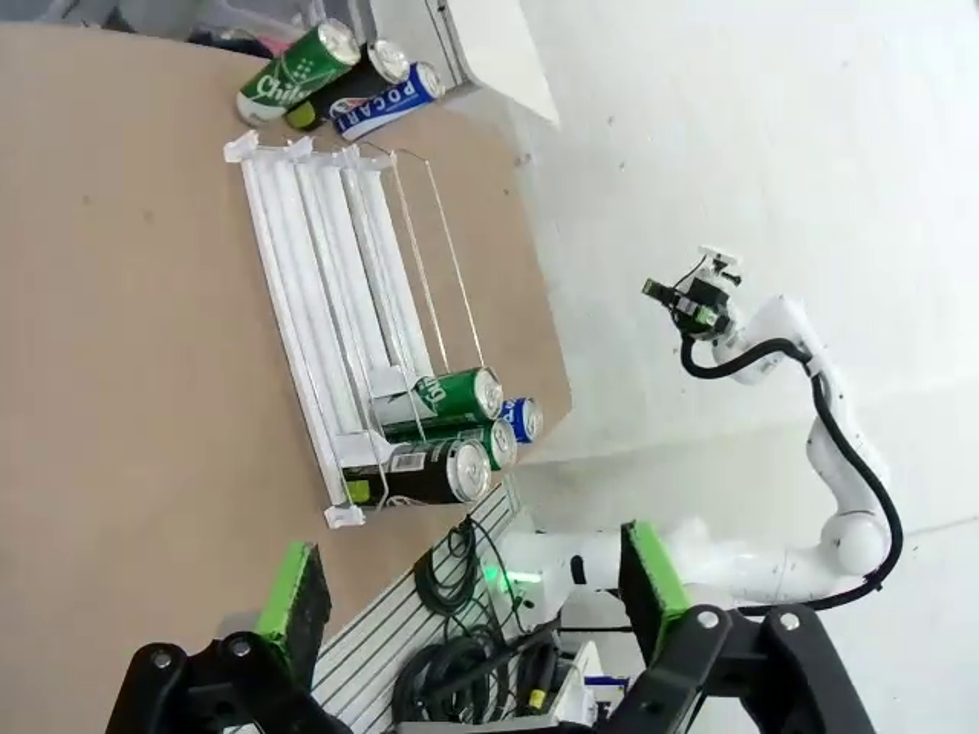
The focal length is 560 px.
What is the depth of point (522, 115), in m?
1.95
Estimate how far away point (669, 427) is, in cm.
197.7
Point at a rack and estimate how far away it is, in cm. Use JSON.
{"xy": [348, 320], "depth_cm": 56.2}
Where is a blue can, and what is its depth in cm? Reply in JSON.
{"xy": [522, 412], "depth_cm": 58.5}
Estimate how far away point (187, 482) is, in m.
0.38
